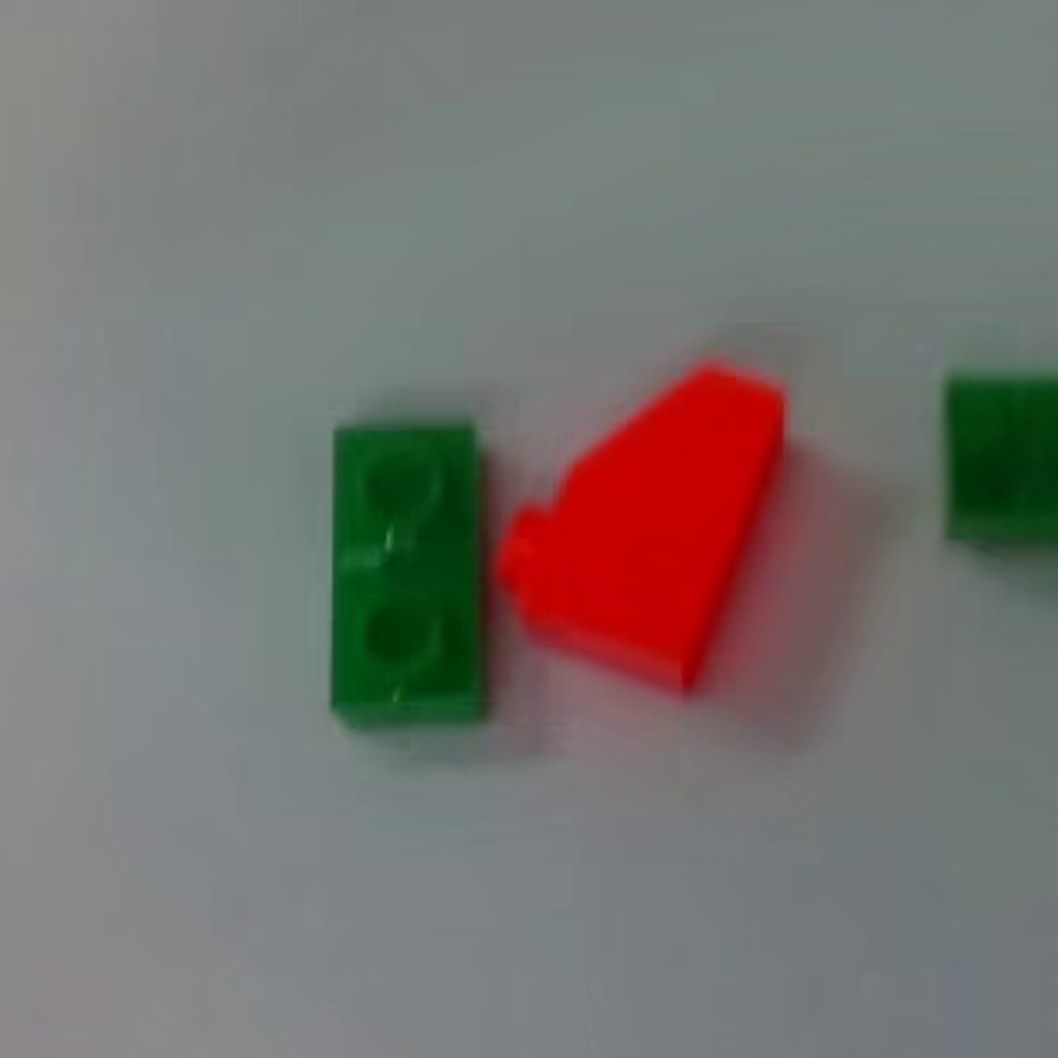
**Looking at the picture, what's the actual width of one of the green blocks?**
0.6 inches.

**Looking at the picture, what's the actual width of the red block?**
0.9 inches.

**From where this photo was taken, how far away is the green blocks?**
8.8 inches.

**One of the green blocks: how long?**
1.3 inches.

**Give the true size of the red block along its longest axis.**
1.3 inches.

